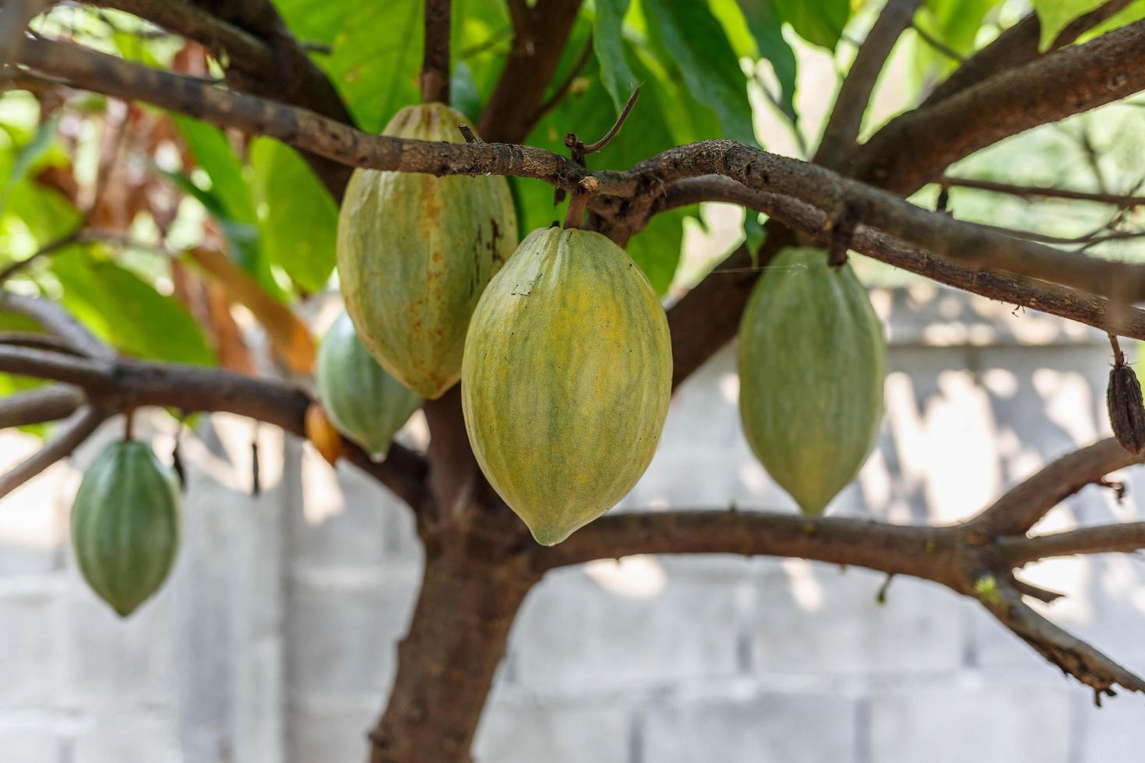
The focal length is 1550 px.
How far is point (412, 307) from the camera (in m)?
0.896
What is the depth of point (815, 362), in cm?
104.9
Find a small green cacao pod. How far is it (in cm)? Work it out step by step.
Location: (567, 379)
Opposite edges: (553, 543), (576, 230)
Span in the image = √((576 − 553)² + (543 − 230)²) = 314 px
True span ≈ 16.5 cm
Depth = focal length × true span ÷ span in the image = 1550 × 16.5 ÷ 314 = 81.4 cm
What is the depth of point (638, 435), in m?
0.817
